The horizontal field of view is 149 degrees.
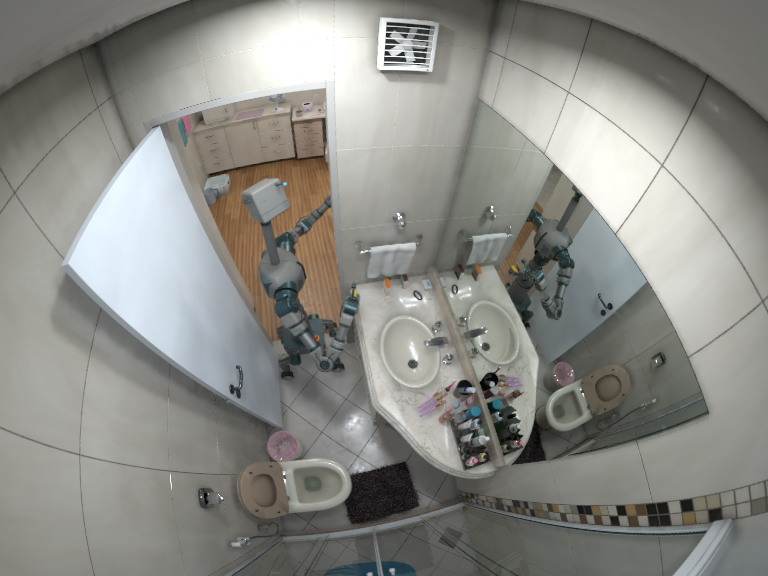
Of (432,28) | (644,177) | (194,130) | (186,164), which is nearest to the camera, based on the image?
(644,177)

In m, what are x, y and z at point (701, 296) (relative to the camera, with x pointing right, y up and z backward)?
(0.617, -0.017, -0.327)

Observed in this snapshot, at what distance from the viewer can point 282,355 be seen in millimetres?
2456

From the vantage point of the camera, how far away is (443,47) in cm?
78.0

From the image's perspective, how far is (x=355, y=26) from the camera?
2.216 ft

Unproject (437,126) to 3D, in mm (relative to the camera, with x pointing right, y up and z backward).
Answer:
(220, 663, -1066)

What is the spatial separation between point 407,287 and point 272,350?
1269 mm

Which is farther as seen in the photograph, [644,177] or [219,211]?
[219,211]

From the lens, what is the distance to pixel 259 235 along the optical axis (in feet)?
10.707

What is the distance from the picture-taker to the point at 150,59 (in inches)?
20.84

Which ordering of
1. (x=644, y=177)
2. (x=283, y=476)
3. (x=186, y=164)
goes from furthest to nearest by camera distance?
(x=283, y=476) → (x=186, y=164) → (x=644, y=177)

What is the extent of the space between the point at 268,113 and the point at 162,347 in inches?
155.34

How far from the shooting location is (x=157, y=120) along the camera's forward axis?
2.357 feet

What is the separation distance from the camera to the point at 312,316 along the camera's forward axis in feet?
7.606

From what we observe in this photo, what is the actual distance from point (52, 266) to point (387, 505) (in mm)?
2349

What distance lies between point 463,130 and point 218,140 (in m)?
4.009

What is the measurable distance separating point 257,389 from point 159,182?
1370 millimetres

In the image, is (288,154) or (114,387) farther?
(288,154)

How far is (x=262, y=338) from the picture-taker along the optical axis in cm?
204.2

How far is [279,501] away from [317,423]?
808 mm

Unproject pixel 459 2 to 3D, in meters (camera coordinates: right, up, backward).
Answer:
(0.255, 0.965, -0.631)

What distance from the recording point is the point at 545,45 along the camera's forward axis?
0.549m
